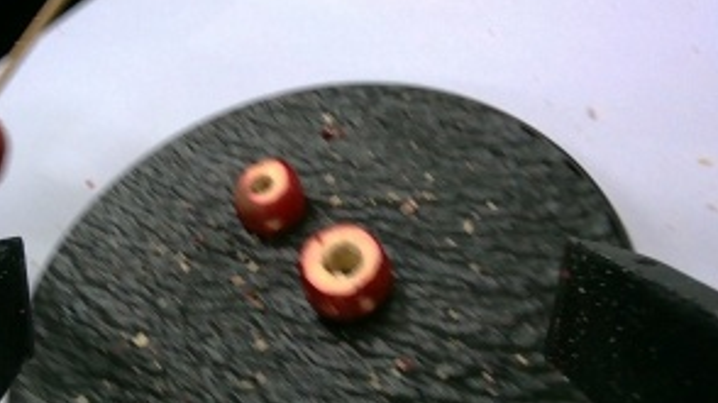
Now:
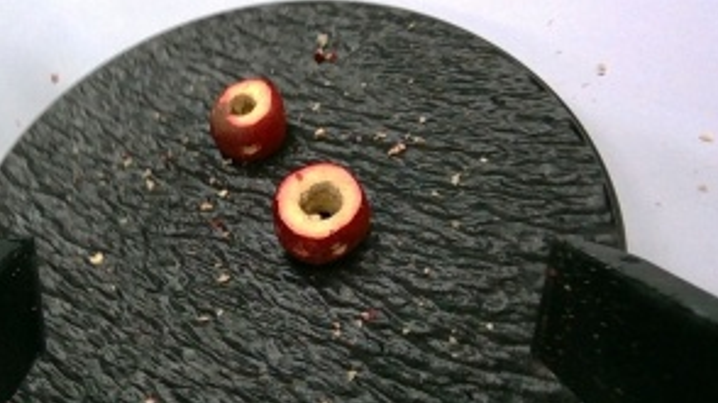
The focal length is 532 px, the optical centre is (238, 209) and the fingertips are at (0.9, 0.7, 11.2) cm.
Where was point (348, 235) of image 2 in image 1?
[372, 289]
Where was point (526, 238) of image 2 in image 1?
[543, 271]
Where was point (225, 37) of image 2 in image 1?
[240, 128]
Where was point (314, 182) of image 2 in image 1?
[333, 243]
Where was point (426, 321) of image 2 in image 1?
[459, 362]
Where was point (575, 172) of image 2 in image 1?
[578, 205]
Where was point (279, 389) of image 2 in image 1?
out of view
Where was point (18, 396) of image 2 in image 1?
out of view
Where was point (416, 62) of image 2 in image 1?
[416, 128]
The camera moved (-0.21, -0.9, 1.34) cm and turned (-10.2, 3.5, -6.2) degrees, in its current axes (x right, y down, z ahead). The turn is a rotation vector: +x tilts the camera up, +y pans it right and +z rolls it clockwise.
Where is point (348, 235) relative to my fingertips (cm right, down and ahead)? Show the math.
Match in image 1: (372, 289)
Lens distortion: small
Corrected for the turn = (372, 289) rotated by (10.2, -3.5, 6.2) degrees = (332, 205)
Shift in y = 205 − 235 = -30 px
Pixels from centre = 205 − 209 = -4 px
Depth = (focal length × move down − pixels from centre × move ahead) / shift = (532 × (-0.9) − (-4) × 1.34) / (-30) = (-478.8 − (-5.36)) / (-30) = -473.44 / (-30) = 15.8 cm
Right of the camera = (x − centre x) × depth / focal length = (348 − 238) × 15.8 / 532 = 3.3 cm
Down from the camera = (y − centre y) × depth / focal length = (235 − 209) × 15.8 / 532 = 0.8 cm
From the fingertips = (right, down, depth) − fingertips = (3.3, 0.8, 15.8) − (0.9, 0.7, 11.2) = (2.4, 0.1, 4.6) cm
If I closed now, would that point be between the fingertips? no
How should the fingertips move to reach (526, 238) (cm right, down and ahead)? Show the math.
Match in image 1: (543, 271)
Lens distortion: small
Corrected for the turn = (543, 271) rotated by (10.2, -3.5, 6.2) degrees = (496, 205)
Shift in y = 205 − 238 = -33 px
Pixels from centre = 205 − 209 = -4 px
Depth = (focal length × move down − pixels from centre × move ahead) / shift = (532 × (-0.9) − (-4) × 1.34) / (-33) = (-478.8 − (-5.36)) / (-33) = -473.44 / (-33) = 14.3 cm
Right of the camera = (x − centre x) × depth / focal length = (526 − 238) × 14.3 / 532 = 7.7 cm
Down from the camera = (y − centre y) × depth / focal length = (238 − 209) × 14.3 / 532 = 0.8 cm
From the fingertips = (right, down, depth) − fingertips = (7.7, 0.8, 14.3) − (0.9, 0.7, 11.2) = (6.8, 0.1, 3.1) cm
If I closed now, would that point be between the fingertips? no
